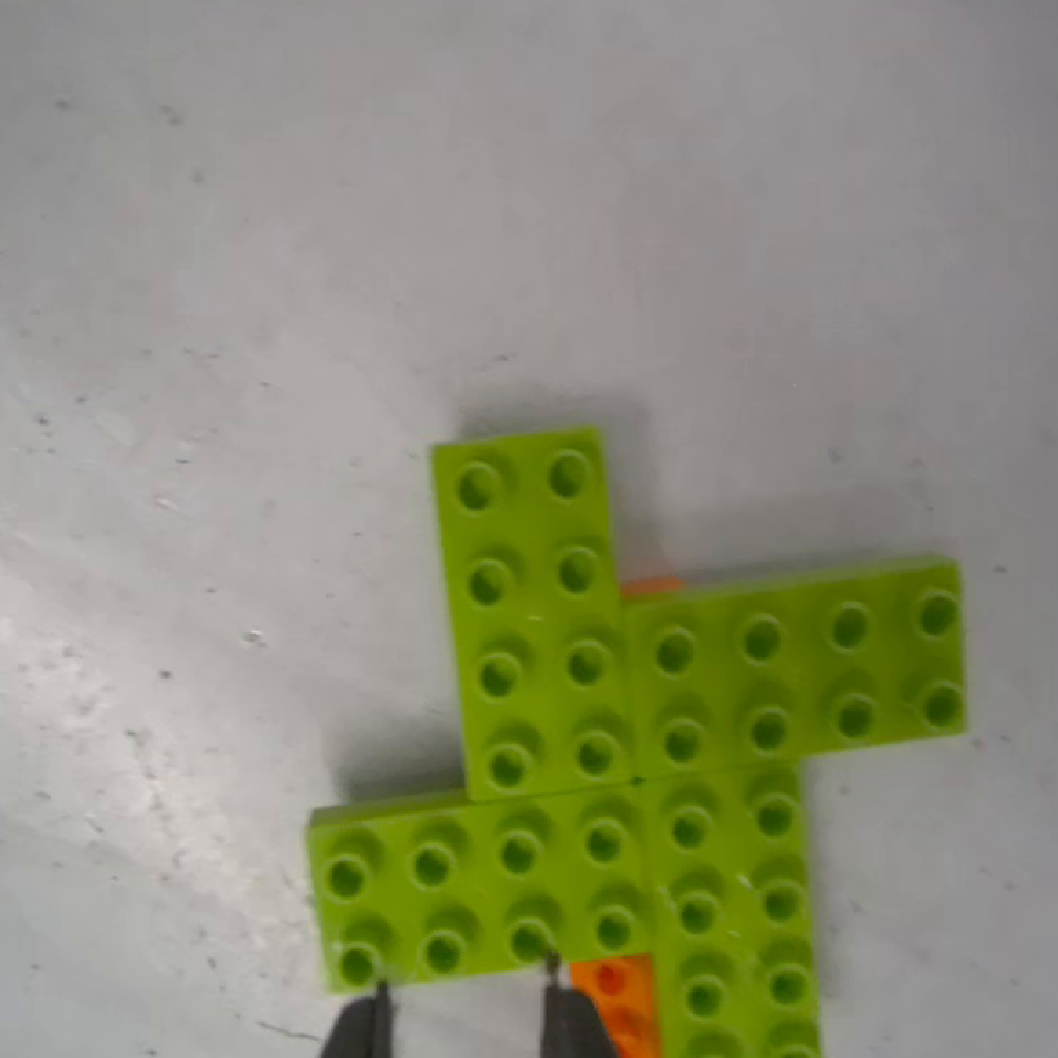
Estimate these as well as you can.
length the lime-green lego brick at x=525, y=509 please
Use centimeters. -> 6.2 cm
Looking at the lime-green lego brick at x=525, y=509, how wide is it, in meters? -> 0.031 m
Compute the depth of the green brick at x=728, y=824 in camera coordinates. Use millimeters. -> 175 mm
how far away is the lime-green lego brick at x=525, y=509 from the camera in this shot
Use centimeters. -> 16.8 cm
